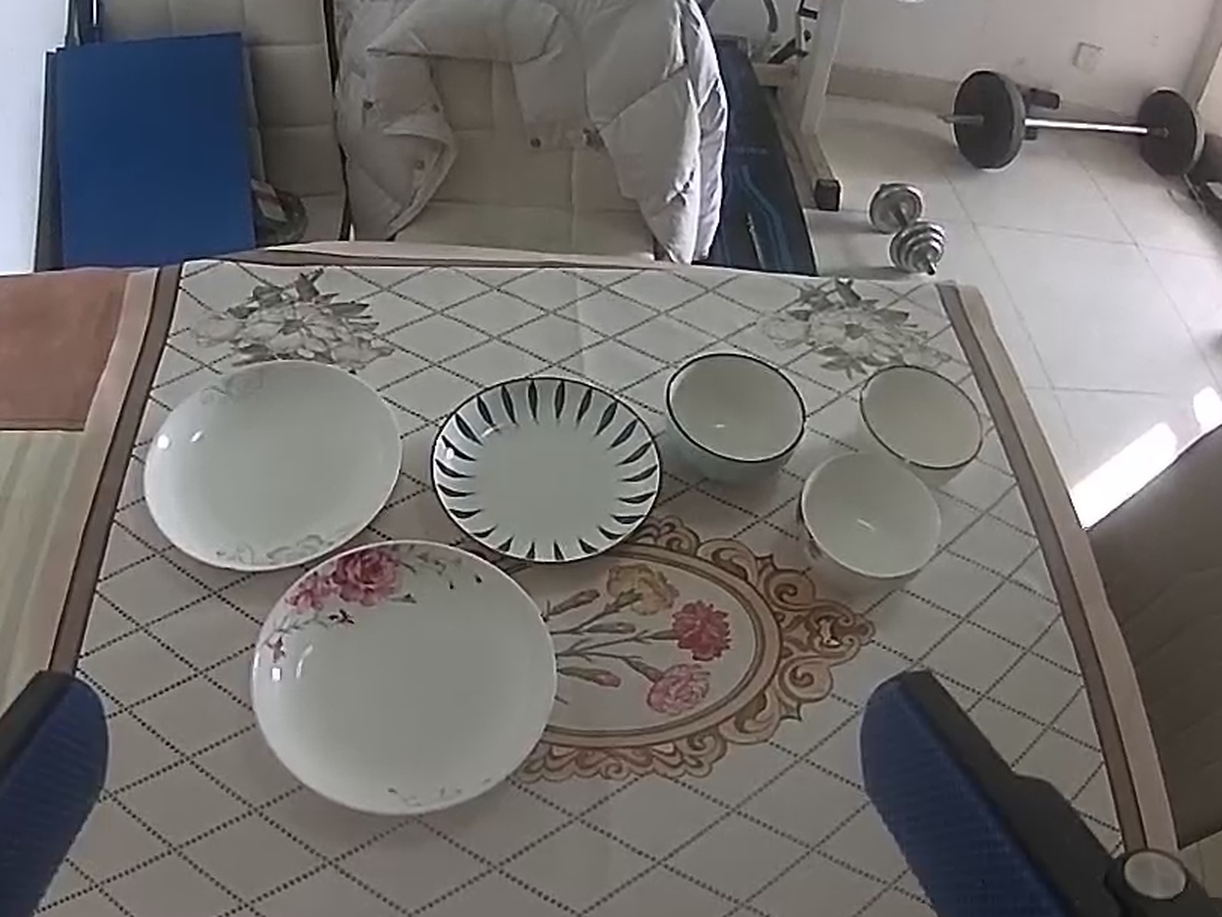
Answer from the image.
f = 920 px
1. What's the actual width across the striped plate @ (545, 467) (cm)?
19.1 centimeters.
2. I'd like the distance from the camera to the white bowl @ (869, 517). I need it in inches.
27.8 inches.
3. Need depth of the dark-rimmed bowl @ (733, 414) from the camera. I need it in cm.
79.0 centimeters.
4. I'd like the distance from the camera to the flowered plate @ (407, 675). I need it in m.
0.639 meters.
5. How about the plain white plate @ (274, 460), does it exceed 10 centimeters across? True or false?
True.
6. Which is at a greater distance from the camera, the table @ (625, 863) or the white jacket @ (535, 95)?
The white jacket.
